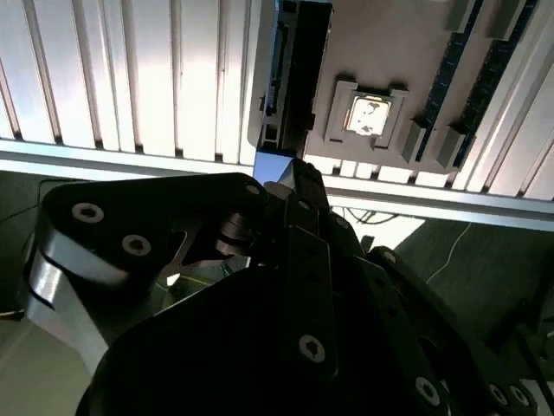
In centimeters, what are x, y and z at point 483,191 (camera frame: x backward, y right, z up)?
(-36.2, 22.1, 1.6)

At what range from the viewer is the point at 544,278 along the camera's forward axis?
1531mm

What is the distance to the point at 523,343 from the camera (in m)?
1.669

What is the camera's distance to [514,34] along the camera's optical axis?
25.7 cm

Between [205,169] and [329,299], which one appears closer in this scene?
[329,299]

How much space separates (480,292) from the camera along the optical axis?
159.2 centimetres

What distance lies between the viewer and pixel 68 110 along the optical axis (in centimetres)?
32.1

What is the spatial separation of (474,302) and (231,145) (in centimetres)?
171.2

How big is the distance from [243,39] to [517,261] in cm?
166.1

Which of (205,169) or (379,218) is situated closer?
(205,169)

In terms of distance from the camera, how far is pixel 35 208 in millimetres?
1347

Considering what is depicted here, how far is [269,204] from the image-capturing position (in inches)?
4.84

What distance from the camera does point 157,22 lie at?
0.282 meters

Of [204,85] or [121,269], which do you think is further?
[204,85]

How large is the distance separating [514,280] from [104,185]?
1.879 meters

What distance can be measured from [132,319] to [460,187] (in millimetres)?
365

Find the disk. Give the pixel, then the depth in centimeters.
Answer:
(290, 78), 15.5 centimeters

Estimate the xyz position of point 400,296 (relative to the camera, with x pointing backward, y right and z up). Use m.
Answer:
(-0.107, 0.039, -0.028)
